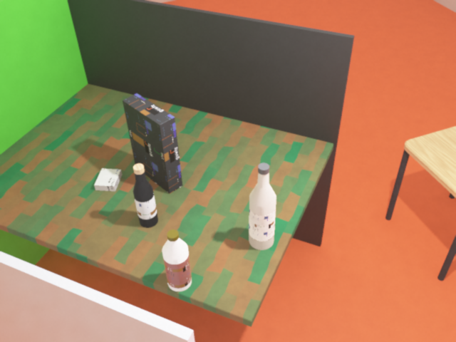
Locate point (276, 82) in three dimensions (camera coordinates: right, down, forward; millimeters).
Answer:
(176, -325, 1782)

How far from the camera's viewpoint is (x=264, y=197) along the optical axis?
1.339 m

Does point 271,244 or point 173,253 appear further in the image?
point 271,244

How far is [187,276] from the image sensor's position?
134.3 cm

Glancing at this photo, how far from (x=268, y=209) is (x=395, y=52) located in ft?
8.817

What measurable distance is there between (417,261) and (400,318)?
321 mm

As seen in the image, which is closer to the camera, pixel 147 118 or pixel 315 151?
pixel 147 118

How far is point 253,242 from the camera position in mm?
1464

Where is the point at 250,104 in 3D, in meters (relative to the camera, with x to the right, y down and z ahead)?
(0.087, -0.259, 1.896)

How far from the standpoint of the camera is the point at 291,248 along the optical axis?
2.239 meters

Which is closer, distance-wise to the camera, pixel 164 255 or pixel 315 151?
pixel 164 255

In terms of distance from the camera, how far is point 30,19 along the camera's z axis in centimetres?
180.9

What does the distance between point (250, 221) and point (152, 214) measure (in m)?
0.317

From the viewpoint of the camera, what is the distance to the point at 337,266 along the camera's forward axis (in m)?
2.158

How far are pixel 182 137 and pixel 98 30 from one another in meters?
0.569

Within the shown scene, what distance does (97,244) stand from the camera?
1.501 metres

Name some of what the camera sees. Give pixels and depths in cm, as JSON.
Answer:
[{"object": "box", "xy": [154, 142], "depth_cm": 155.3}]

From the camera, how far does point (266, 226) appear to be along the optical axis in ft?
4.607
